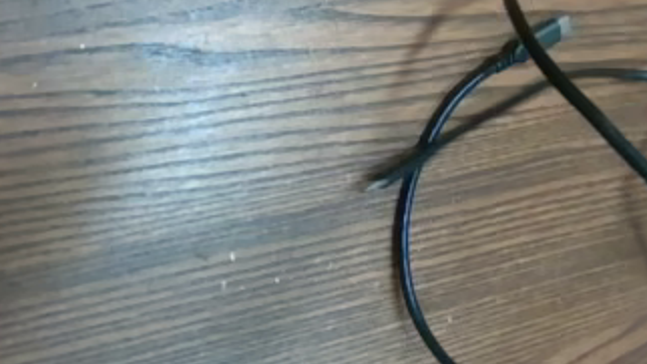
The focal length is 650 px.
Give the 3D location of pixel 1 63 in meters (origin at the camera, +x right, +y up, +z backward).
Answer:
(-0.104, 0.038, -0.219)

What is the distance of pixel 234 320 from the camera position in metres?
0.248

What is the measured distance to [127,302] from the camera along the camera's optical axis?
0.773 feet

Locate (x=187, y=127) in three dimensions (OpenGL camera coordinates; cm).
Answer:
(-4.8, 1.9, -23.9)

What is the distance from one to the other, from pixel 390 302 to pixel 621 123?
5.61 inches

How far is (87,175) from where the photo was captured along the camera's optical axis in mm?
229

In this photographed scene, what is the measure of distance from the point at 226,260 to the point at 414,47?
11.3 centimetres

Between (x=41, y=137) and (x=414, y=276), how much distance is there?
15.1cm

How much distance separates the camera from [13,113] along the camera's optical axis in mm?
221

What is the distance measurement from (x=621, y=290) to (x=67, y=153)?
255 millimetres

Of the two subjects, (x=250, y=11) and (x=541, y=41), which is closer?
(x=250, y=11)

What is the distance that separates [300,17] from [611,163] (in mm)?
163

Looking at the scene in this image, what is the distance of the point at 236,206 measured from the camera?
0.808ft

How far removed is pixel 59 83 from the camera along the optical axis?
22.5cm

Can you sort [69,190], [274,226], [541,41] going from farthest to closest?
[541,41]
[274,226]
[69,190]

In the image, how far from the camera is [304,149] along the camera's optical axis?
0.254 metres

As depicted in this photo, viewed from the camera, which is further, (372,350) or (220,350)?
(372,350)

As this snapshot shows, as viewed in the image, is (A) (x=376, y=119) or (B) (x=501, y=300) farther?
(B) (x=501, y=300)

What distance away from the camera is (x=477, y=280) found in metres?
0.282

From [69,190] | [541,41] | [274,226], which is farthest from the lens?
[541,41]

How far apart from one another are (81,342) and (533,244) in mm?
191

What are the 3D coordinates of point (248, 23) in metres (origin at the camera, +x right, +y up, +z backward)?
(-0.027, 0.058, -0.244)

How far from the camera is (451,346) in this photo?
0.917 feet
